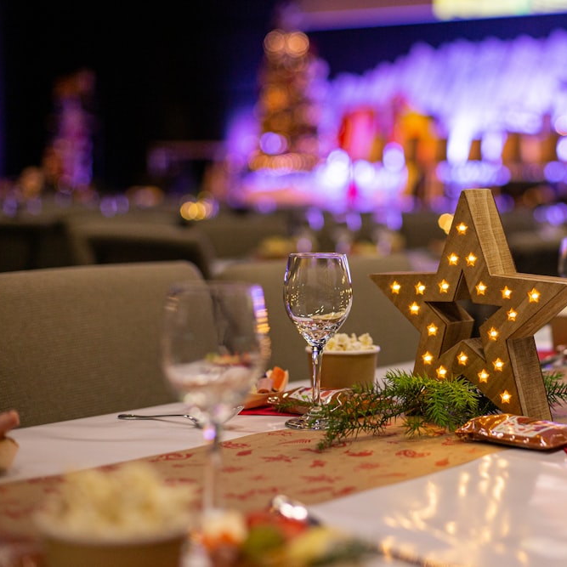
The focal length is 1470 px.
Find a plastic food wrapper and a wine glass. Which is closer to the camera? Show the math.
Plastic food wrapper: pixel (524, 432), depth ≈ 158.9 cm
Wine glass: pixel (213, 356), depth ≈ 129.9 cm
Comparison: 129.9 < 158.9
Answer: wine glass
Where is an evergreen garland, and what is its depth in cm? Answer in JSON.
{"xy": [424, 405], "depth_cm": 169.5}
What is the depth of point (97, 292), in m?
2.08
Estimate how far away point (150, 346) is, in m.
2.13
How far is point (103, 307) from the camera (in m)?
2.08
